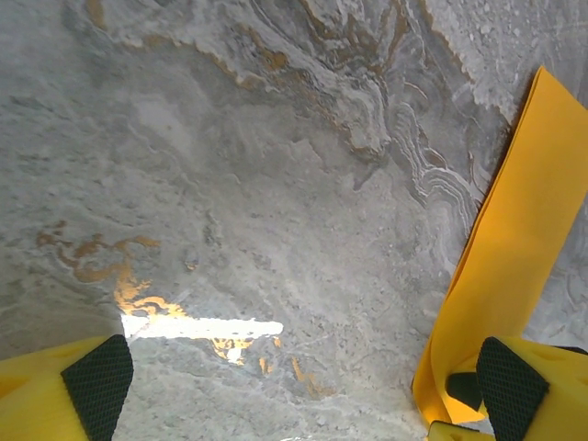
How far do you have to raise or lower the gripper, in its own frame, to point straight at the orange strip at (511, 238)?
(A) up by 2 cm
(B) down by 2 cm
(B)

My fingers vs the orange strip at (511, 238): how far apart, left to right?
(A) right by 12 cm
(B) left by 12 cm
(A)

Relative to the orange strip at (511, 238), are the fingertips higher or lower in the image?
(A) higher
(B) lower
(B)

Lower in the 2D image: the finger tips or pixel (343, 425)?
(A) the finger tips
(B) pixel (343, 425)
(B)

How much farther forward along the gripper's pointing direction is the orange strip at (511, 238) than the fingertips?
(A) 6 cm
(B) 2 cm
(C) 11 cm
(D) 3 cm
(C)

